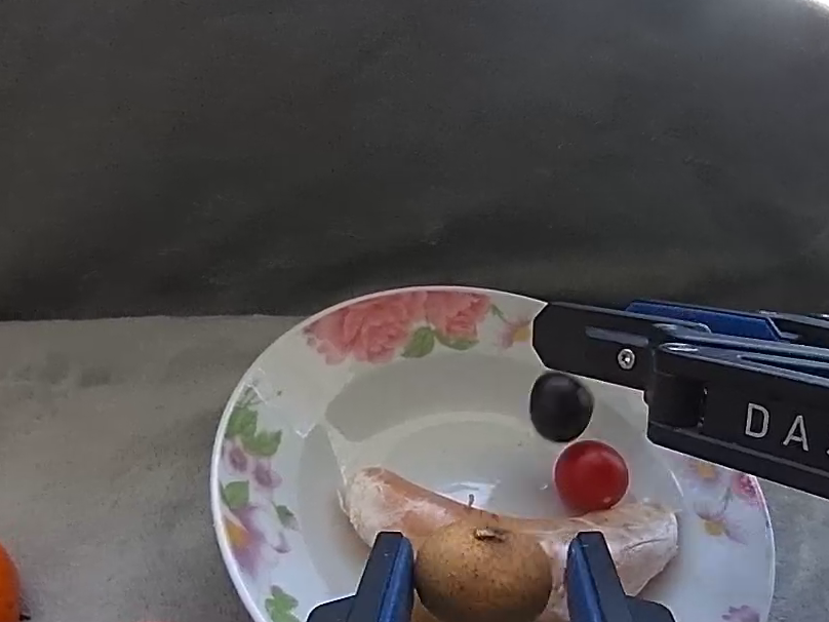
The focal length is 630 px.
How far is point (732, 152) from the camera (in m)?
0.296
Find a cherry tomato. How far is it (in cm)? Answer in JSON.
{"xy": [590, 477], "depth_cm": 20.8}
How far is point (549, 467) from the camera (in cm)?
23.1
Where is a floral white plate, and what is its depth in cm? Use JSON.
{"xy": [258, 507], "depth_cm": 16.3}
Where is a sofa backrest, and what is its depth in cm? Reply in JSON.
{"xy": [297, 94], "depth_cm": 21.6}
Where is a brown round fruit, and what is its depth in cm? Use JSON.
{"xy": [482, 576], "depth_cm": 11.4}
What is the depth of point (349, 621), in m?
0.091
